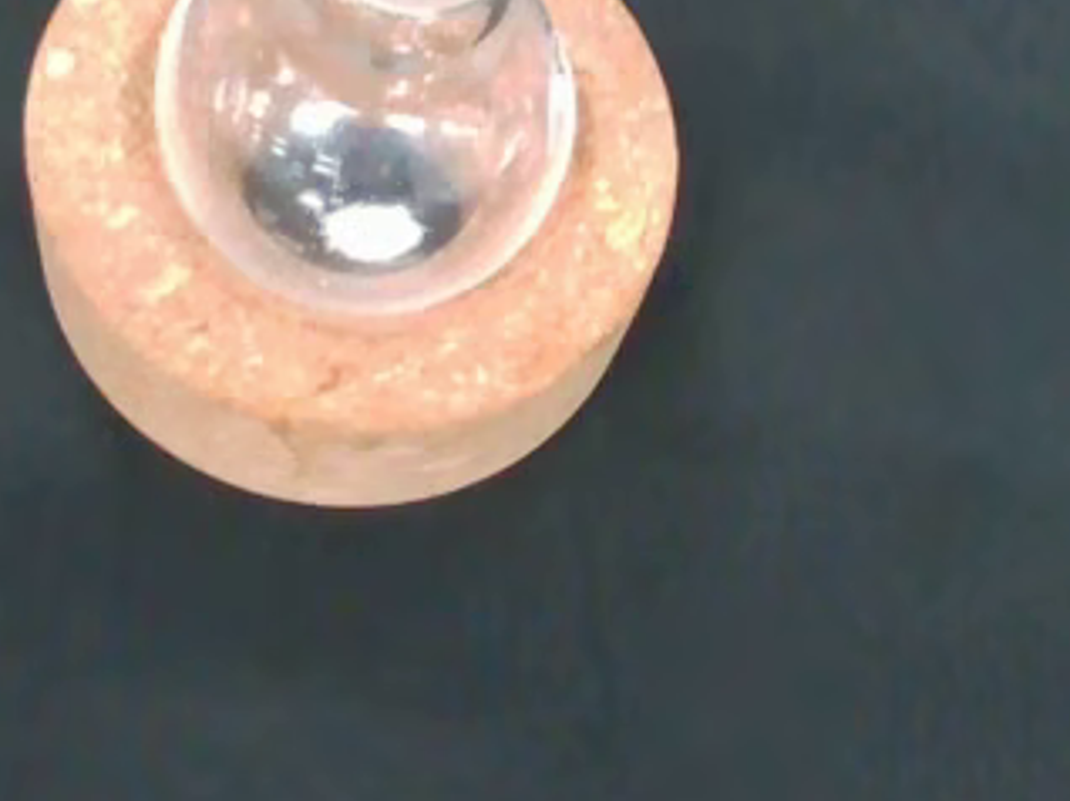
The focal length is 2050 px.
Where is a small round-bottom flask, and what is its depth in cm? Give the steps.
Pixel: (365, 75)
Opposite edges: (180, 6), (544, 10)
Size in the image = √((544 − 180)² + (10 − 6)²) = 364 px
Physical size ≈ 4.2 cm
Distance = focal length × physical size / size in the image = 2050 × 4.2 / 364 = 23.7 cm
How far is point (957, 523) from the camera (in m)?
0.278
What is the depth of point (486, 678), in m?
0.255
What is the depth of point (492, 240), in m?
0.246
